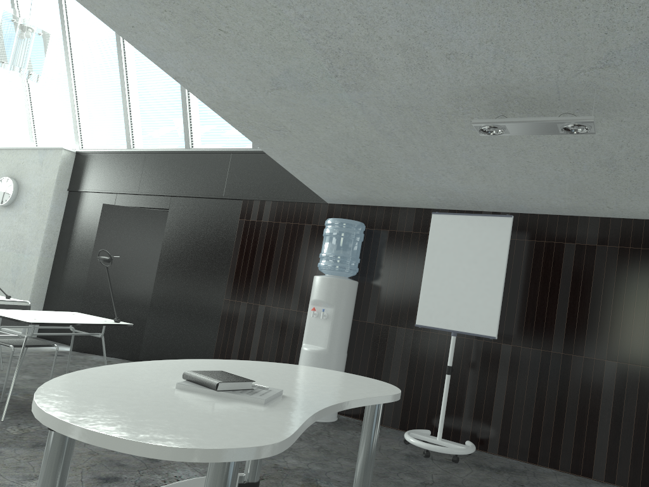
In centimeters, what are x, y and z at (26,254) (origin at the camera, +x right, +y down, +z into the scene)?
(-395, 15, 745)

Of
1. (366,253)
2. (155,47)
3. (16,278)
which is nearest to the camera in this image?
(155,47)

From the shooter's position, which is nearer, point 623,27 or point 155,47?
point 623,27

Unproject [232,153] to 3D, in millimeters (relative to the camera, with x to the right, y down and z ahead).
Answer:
(-1034, -1020, 6348)

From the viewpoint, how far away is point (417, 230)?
515cm

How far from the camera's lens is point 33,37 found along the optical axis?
3.63 metres

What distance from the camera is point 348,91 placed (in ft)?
11.1

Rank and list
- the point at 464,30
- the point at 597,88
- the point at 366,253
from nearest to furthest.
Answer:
the point at 464,30, the point at 597,88, the point at 366,253

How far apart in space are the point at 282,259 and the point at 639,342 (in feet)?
10.7

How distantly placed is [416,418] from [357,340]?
2.84 ft

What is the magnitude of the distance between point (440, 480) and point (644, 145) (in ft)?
7.97

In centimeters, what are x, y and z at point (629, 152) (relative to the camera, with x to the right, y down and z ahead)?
(182, -54, 335)

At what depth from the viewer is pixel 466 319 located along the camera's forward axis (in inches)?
173

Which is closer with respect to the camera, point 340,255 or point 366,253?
point 340,255

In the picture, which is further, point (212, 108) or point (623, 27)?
point (212, 108)

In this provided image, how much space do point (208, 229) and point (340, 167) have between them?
2303 millimetres

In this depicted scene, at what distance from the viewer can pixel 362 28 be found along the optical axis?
2.75 metres

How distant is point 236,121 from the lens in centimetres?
415

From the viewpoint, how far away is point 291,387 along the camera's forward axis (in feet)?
6.87

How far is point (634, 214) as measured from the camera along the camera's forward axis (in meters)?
4.26

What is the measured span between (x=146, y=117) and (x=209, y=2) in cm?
450

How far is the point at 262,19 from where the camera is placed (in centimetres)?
286

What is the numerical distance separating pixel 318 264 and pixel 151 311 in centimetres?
250
